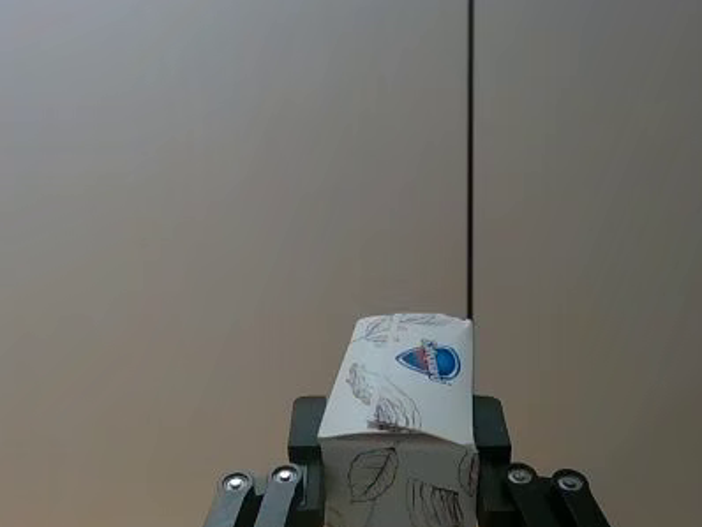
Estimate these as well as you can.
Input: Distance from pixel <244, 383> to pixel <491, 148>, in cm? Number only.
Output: 22.8
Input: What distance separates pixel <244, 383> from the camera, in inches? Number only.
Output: 18.2
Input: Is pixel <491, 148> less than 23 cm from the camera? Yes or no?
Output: no
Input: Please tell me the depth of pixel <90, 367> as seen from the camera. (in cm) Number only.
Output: 45.7
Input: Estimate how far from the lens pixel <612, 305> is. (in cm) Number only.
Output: 47.1
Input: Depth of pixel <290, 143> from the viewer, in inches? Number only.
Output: 18.1
